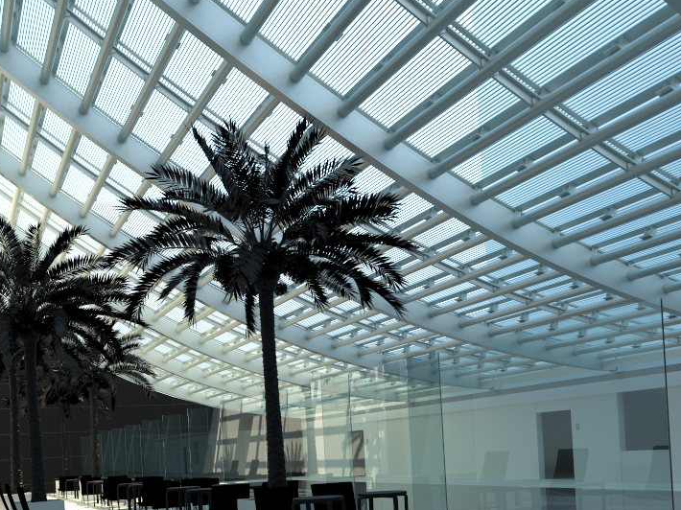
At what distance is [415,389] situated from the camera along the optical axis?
11.1 m

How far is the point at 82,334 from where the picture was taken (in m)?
19.1

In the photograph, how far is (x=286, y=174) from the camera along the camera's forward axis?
14.6 m

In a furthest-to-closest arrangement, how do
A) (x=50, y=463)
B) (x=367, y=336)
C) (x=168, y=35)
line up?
(x=50, y=463), (x=367, y=336), (x=168, y=35)

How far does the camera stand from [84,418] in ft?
135

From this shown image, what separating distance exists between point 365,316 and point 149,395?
12.3 m

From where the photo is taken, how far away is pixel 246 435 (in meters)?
18.4

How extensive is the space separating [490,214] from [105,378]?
61.1 feet

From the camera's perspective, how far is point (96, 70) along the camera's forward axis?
17.4m

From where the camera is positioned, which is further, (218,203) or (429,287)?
(429,287)

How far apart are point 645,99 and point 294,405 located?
7.93m

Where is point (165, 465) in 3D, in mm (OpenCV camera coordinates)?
(-5026, 5924, 23268)

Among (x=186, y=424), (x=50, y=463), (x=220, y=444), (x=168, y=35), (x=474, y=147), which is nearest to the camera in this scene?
(x=474, y=147)

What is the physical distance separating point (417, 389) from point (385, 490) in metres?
2.29

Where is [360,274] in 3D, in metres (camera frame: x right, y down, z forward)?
(0.31, 0.31, 13.30)

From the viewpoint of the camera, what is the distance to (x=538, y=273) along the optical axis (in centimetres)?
1806

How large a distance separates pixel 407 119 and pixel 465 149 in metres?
1.19

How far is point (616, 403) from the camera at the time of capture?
8258 mm

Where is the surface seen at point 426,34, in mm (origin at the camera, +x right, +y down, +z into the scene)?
(1172, -2937, 12375)

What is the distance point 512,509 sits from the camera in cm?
959

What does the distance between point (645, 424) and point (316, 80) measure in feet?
29.6

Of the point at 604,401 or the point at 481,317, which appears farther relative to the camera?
the point at 481,317

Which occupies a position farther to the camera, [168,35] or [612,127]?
[168,35]
